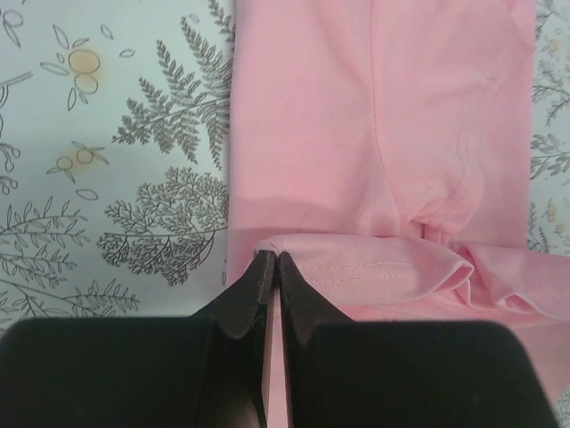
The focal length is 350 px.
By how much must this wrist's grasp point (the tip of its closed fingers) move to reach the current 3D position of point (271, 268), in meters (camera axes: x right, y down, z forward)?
(-0.001, 0.000, -0.028)

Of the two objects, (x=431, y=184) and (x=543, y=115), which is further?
(x=543, y=115)

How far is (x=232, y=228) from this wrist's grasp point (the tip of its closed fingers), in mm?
44

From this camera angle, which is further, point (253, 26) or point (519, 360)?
point (253, 26)

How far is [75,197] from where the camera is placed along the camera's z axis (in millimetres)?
160

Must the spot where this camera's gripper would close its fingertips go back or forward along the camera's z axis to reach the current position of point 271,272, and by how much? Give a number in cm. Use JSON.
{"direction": "back", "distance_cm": 3.1}

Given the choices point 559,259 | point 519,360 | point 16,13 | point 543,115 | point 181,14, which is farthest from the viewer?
point 543,115

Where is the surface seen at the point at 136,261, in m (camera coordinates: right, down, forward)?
(-0.070, 0.022, 0.172)

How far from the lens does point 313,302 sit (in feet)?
0.29

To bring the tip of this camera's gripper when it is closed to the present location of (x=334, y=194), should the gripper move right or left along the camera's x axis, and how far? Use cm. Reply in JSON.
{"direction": "right", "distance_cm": 3.4}

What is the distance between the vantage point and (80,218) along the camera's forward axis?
162mm

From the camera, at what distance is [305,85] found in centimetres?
19.1

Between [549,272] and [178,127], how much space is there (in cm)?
22.4

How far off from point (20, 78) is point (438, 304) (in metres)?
0.24

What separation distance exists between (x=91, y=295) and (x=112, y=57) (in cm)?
11.3

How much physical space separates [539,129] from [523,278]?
147 millimetres

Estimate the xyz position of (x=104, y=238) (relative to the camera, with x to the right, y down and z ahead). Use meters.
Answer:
(-0.083, 0.010, 0.166)

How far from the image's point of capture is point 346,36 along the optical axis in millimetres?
191

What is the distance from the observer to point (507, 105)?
247 mm

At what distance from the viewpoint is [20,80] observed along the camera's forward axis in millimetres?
150

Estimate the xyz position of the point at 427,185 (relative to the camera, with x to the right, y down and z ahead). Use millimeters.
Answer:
(92, -20, 214)

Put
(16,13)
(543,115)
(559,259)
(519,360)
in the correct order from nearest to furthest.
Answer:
(519,360) < (16,13) < (559,259) < (543,115)

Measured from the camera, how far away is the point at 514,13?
24.1 cm

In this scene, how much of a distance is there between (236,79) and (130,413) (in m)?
0.18

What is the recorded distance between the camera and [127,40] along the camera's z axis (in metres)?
0.17

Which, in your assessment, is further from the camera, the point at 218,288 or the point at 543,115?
the point at 543,115

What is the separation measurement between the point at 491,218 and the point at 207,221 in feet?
0.66
